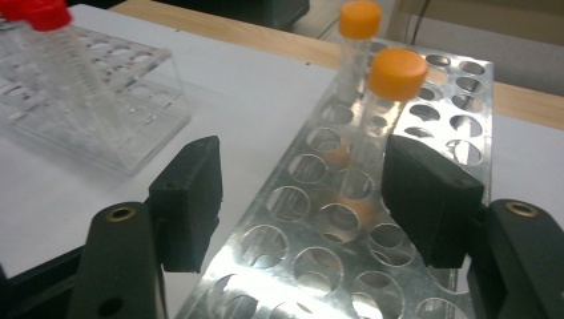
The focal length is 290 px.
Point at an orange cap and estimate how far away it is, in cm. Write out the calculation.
Location: (357, 23)
Endpoints: (339, 19), (379, 19)
Apparent span = 379 - 339 = 40 px
Real span ≈ 2.0 cm
Distance from the camera = focal length * real span / apparent span = 290 * 2.0 / 40 = 14.5 cm
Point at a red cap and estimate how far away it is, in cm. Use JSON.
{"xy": [48, 16], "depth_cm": 15.1}
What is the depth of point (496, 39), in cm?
187.1
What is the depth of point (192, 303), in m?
0.106
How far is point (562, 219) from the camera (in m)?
0.214
